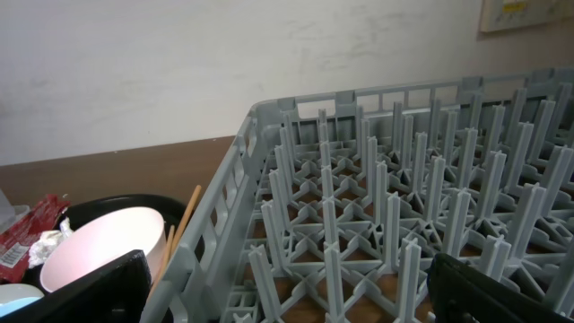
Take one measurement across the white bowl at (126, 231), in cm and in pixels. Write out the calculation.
True span ≈ 12.2 cm
Edges: (50, 255), (165, 240)
Span in pixels = √((165 - 50)² + (255 - 240)²) = 116 px
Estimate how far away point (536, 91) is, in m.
0.400
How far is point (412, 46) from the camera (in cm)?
54.7
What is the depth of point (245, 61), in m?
0.569
